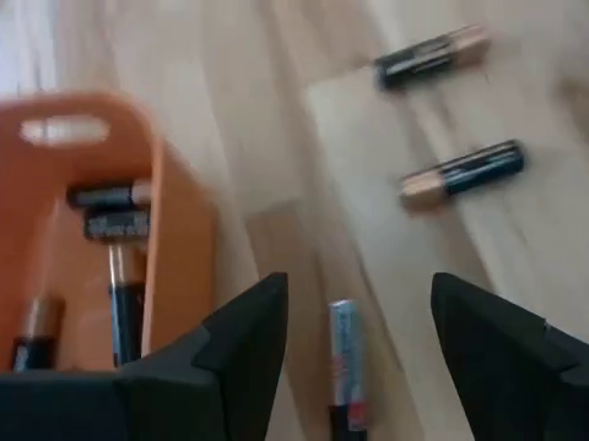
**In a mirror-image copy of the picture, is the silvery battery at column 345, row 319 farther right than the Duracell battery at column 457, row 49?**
yes

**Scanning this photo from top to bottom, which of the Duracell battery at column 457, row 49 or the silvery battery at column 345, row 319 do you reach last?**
the silvery battery

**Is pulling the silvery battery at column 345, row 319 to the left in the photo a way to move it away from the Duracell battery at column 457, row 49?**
yes

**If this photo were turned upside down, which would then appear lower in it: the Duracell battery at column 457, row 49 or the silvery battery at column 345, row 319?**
the Duracell battery

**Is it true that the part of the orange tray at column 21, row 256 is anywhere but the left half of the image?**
no

